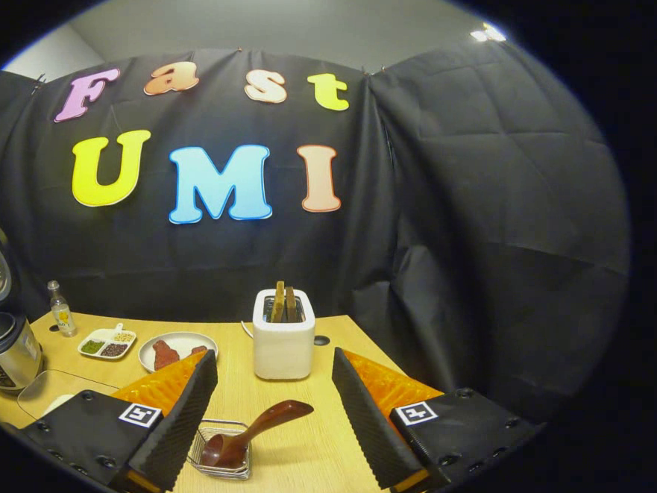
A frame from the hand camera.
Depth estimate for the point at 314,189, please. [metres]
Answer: 0.928 metres
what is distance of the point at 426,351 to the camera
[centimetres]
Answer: 73.3 centimetres
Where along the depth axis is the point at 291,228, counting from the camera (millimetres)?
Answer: 903 millimetres
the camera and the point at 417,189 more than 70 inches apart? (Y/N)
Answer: N
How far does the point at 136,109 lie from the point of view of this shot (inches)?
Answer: 22.6 inches
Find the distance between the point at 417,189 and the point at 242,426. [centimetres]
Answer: 98.7 centimetres
